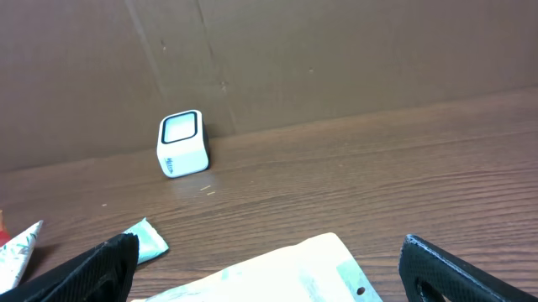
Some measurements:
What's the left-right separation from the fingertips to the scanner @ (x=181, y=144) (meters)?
0.161 m to the left
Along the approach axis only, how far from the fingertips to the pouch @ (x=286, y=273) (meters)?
approx. 0.122 m
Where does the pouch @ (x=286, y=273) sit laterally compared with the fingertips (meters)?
0.019 m to the right
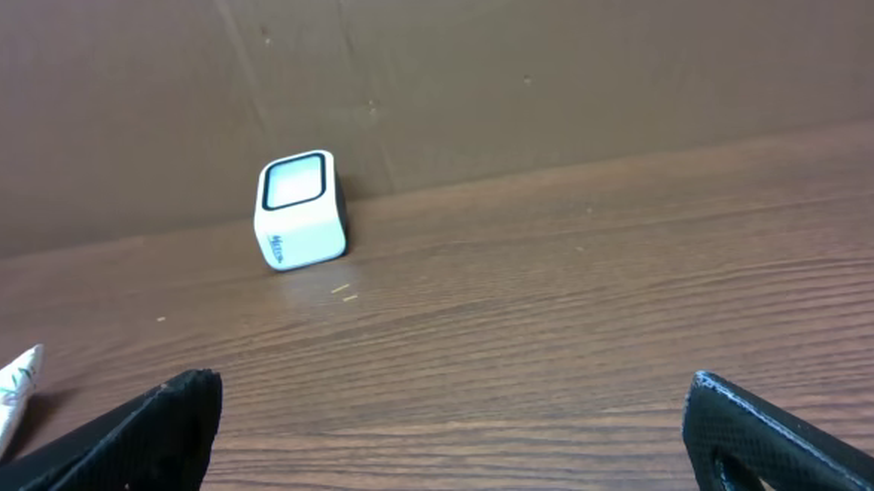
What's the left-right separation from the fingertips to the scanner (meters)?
0.158 m to the left
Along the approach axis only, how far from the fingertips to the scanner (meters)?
approx. 0.390 m
